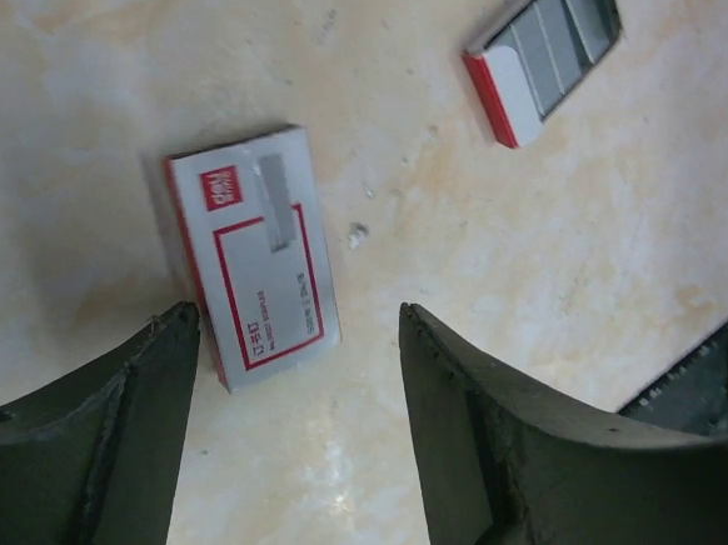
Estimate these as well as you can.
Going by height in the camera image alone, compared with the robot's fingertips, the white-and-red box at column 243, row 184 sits higher.
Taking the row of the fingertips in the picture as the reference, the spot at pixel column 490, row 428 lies below it.
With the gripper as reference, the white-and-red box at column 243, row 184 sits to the left.
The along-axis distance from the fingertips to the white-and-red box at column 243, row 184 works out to 2.1cm.
